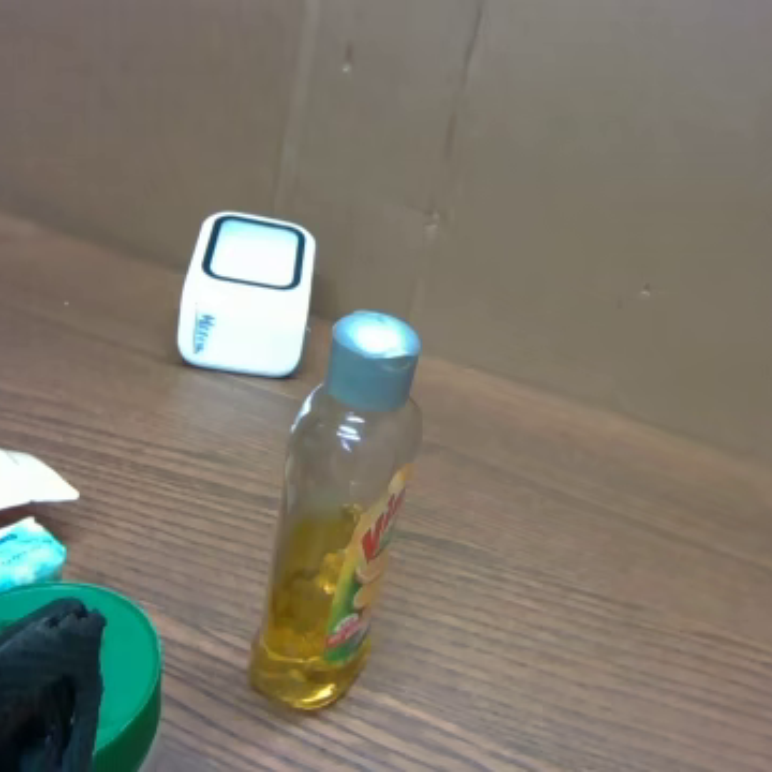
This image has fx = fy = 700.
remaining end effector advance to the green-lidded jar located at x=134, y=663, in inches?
2.8
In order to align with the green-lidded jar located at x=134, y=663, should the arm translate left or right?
left
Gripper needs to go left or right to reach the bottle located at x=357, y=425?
left
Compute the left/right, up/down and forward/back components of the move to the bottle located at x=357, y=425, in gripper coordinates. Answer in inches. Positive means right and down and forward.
[-1.5, 1.6, 5.5]
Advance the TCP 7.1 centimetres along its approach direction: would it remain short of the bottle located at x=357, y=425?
Yes.
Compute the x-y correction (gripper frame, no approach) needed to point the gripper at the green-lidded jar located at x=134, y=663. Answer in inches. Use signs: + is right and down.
[-3.7, 3.1]
